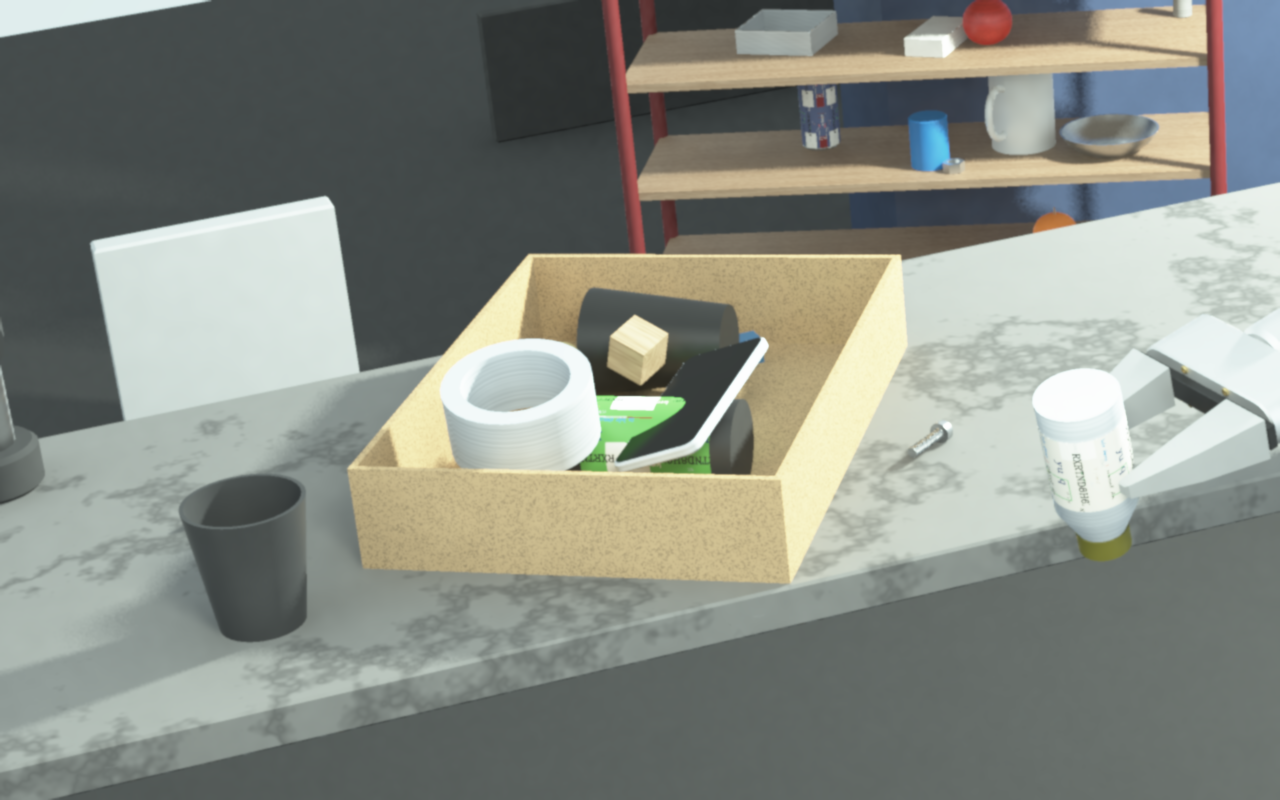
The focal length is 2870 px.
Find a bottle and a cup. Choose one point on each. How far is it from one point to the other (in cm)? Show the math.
Bottle: pixel (1087, 458), depth ~ 155.3 cm
Cup: pixel (251, 553), depth ~ 183.9 cm
Offset across the image ~ 49.5 cm
Depth offset = 183.9 - 155.3 = 28.6 cm
Distance = sqrt(offset across the image**2 + depth offset**2) = sqrt(49.5**2 + 28.6**2) = 57.2 cm
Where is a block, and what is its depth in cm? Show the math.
Position in the image: (637, 350)
Edges: (611, 335), (663, 364)
Apparent size = sqrt((663 - 611)**2 + (364 - 335)**2) = 60 px
Real size ~ 4.6 cm
Distance = focal length * real size / apparent size = 2870 * 4.6 / 60 = 220.0 cm
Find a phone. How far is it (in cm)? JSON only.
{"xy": [701, 407], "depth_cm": 196.9}
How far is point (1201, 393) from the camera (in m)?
1.608
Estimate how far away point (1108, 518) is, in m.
1.577
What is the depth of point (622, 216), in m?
4.757
